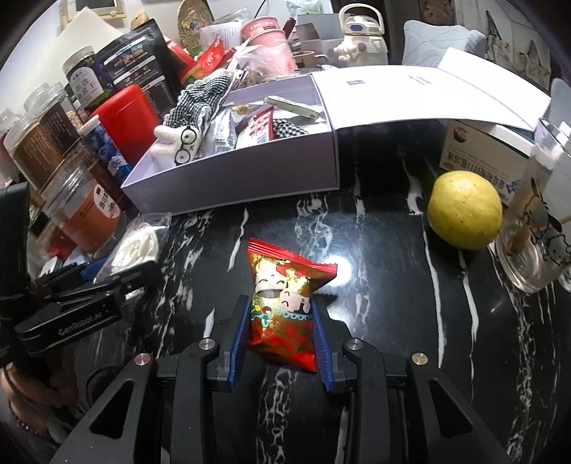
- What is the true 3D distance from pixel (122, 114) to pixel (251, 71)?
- About 224 mm apart.
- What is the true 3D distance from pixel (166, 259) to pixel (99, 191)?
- About 144 mm apart.
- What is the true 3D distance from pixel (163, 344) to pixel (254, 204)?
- About 146 mm apart.
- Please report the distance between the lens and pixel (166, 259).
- Around 189 mm.
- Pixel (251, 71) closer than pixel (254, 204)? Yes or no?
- No.
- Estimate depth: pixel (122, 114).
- Around 206 mm.
